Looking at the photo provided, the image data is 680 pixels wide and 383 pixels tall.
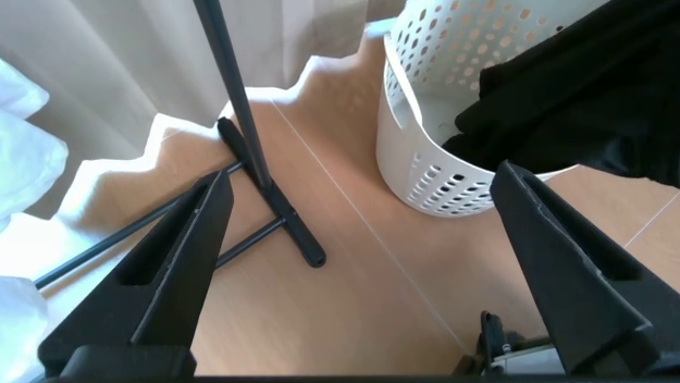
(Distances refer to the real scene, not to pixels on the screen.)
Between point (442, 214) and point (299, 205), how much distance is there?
0.304 meters

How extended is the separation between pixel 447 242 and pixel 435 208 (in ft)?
0.328

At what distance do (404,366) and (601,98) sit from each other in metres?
0.554

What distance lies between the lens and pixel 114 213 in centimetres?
74.4

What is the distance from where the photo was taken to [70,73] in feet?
1.730

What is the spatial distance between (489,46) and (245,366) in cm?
79.0

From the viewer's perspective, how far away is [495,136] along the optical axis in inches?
26.26

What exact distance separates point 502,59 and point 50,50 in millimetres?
785

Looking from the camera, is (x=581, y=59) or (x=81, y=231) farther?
(x=81, y=231)

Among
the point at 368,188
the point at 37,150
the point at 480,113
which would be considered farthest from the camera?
the point at 368,188

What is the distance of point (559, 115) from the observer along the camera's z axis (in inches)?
22.05

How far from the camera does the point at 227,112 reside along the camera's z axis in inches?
32.45

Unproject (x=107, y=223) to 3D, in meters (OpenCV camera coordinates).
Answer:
(-0.487, 0.067, 0.736)

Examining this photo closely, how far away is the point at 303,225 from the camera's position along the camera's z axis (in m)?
0.730

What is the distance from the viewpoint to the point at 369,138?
0.849 m

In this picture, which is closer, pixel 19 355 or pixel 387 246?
pixel 19 355

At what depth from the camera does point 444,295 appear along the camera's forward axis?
0.732 m

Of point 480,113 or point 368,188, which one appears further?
point 368,188

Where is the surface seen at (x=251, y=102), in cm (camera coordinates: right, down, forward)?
(-21.4, -21.5, 86.1)

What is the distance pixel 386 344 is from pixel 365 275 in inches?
5.38

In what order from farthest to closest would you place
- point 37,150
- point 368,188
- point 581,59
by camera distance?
1. point 368,188
2. point 581,59
3. point 37,150

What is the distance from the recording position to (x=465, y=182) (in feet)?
1.787

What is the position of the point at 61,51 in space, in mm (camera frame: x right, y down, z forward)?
(-399, -200, 504)
